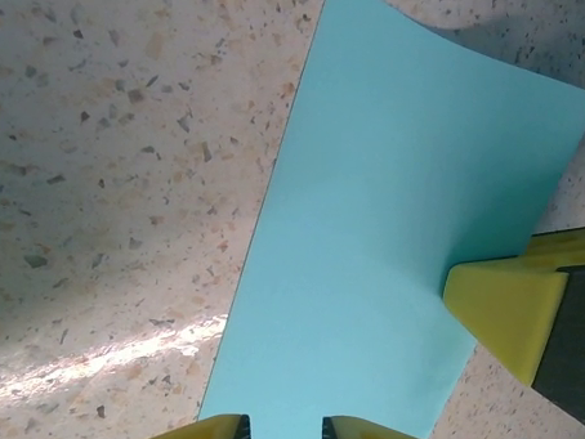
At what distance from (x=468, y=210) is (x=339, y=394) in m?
0.077

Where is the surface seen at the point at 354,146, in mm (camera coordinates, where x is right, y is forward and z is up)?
(18, 149, 21)

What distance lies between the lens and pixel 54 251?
0.344 feet

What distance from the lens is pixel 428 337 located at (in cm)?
18.6

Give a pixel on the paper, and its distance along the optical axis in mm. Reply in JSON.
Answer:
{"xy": [409, 204], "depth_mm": 164}

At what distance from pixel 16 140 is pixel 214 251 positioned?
0.172 feet

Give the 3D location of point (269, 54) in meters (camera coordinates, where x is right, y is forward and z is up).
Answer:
(-0.006, 0.126, 0.040)

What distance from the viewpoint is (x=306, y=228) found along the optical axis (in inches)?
5.73

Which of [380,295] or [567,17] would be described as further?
[567,17]

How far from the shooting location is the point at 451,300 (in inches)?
6.63

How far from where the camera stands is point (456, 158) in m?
0.166

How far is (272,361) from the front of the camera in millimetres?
150

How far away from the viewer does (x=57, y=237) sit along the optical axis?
0.343ft

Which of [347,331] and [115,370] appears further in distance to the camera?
[347,331]

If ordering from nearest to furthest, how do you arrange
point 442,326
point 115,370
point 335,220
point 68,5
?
1. point 68,5
2. point 115,370
3. point 335,220
4. point 442,326

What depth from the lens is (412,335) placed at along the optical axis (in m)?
0.182

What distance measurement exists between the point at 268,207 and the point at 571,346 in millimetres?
92

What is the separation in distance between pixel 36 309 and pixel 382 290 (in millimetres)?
107
